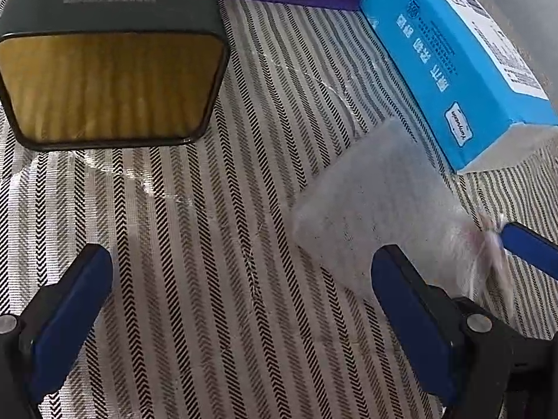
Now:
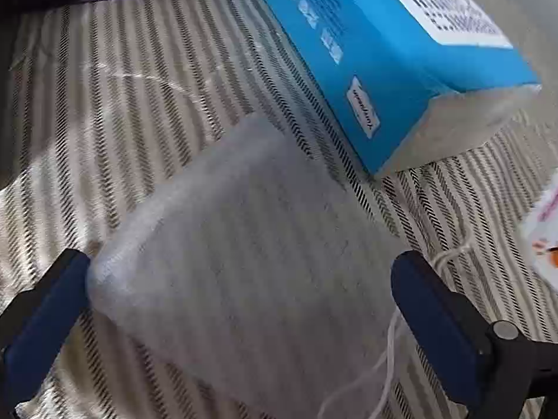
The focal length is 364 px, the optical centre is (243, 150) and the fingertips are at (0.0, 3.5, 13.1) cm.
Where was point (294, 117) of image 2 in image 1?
[406, 123]
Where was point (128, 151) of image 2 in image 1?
[306, 129]
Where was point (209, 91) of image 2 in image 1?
[350, 94]
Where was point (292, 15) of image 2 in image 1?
[403, 49]
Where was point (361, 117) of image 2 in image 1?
[456, 130]
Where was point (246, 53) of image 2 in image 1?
[369, 70]
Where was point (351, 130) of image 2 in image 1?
[443, 138]
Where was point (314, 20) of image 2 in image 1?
[426, 57]
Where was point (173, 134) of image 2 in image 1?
[335, 121]
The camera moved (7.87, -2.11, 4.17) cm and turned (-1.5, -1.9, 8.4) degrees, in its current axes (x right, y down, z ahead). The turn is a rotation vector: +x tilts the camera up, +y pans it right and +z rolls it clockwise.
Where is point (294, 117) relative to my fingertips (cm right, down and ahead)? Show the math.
Same point in image 1: (406, 123)
Lens distortion: too large to triangulate
Estimated depth: about 15.6 cm
Right of the camera = (x - centre x) * depth / focal length = (294 - 243) * 15.6 / 364 = 2.2 cm
Down from the camera = (y - centre y) * depth / focal length = (117 - 150) * 15.6 / 364 = -1.4 cm
Offset = (right, down, depth) - fingertips = (2.2, -1.4, 15.6) - (0.0, 3.5, 13.1) = (2.2, -4.9, 2.5) cm
Between the fingers? no
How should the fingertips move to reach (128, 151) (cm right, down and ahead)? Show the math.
Same point in image 1: (306, 129)
Lens distortion: small
Without the rotation = (306, 129) rotated by (1.5, 1.9, -8.4) degrees = (314, 109)
Shift in x = 314 - 128 = 186 px
Pixels from centre = 314 - 243 = 71 px
Depth = (focal length * move right - pixels from centre * move ahead) / shift = (364 * 7.87 - 71 * 4.17) / 186 = (2864.68 - 296.07) / 186 = 2568.61 / 186 = 13.8 cm
Right of the camera: about -4.5 cm
Down from the camera: about 0.1 cm
Offset = (right, down, depth) - fingertips = (-4.5, 0.1, 13.8) - (0.0, 3.5, 13.1) = (-4.5, -3.4, 0.7) cm
Between the fingers? no
